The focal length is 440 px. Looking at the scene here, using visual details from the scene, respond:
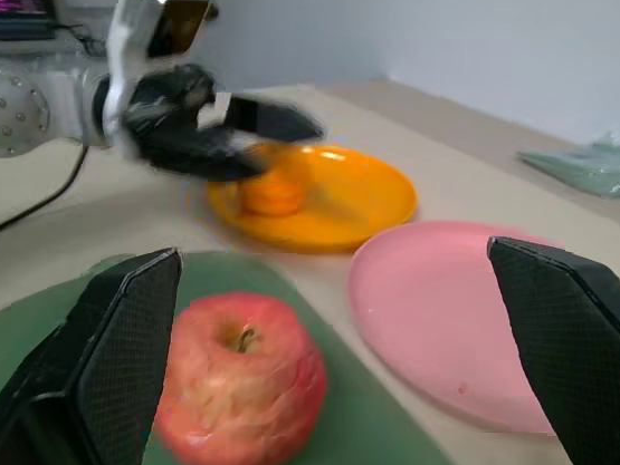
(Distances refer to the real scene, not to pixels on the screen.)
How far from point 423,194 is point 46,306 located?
373mm

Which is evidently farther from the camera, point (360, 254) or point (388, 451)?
point (360, 254)

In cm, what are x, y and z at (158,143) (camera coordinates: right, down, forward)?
(-9.5, -5.6, 27.2)

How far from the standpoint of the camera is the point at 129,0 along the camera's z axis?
0.246 m

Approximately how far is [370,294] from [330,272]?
0.038 m

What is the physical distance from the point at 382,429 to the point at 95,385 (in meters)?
0.203

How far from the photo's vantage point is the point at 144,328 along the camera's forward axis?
75 mm

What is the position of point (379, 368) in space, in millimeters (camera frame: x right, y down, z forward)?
(42, 82, 267)

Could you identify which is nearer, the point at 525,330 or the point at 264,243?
the point at 525,330

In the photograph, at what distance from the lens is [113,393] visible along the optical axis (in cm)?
6.4

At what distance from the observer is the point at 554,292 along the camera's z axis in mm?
79

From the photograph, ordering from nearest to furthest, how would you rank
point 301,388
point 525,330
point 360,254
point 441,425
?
point 525,330 < point 301,388 < point 441,425 < point 360,254

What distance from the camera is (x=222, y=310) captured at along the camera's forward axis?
201 mm

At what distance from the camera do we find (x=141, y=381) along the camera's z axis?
0.073 m

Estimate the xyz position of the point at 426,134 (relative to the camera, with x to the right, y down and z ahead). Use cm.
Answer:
(17.0, -14.5, 65.6)

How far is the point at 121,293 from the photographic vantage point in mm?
70

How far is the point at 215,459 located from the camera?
168 millimetres

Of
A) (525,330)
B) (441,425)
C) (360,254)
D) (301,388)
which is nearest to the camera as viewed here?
(525,330)

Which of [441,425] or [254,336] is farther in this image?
[441,425]

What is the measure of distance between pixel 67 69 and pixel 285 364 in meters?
0.249

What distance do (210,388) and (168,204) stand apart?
28.6 cm

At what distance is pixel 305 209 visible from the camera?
1.393ft

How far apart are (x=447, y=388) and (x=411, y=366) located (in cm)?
2.4
